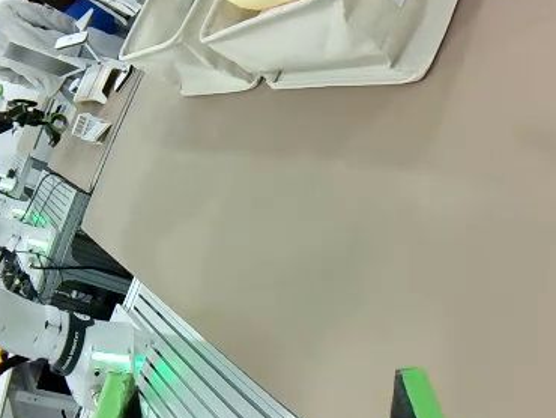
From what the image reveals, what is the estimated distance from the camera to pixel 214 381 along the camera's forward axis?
0.83 m

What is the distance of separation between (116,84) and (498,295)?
196.8cm

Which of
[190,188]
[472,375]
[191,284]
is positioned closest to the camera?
[472,375]

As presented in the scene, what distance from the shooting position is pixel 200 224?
72.0 centimetres

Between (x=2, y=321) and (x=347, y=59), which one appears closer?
(x=347, y=59)

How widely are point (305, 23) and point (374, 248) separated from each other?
208 millimetres

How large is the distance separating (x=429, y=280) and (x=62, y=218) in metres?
1.89

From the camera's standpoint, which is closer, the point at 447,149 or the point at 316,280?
the point at 447,149

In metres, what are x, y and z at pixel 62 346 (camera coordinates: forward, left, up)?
(0.981, 0.421, -0.262)

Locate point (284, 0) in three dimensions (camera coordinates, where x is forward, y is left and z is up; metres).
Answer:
(0.546, -0.007, 0.219)

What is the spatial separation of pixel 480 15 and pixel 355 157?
0.18 metres

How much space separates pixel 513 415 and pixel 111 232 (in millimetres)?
829

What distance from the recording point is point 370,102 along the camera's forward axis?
535 millimetres

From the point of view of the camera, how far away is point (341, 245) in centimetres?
49.2

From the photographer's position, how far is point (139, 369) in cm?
103.1

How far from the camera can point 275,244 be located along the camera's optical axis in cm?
57.4

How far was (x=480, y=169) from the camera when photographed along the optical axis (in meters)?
0.40

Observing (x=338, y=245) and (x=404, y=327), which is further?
(x=338, y=245)

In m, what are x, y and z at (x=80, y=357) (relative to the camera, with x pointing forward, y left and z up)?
(1.001, 0.392, -0.287)

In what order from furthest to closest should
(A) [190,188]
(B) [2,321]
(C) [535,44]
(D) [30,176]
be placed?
(D) [30,176] > (B) [2,321] > (A) [190,188] > (C) [535,44]

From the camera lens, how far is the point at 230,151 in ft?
2.40

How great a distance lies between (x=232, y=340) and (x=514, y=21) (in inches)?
16.61

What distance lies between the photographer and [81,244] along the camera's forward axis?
1.99 m
